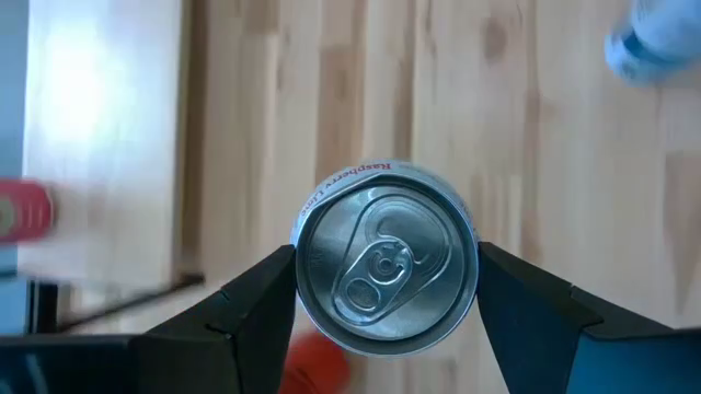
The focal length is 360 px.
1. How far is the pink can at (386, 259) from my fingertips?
Something like 0.3 in.
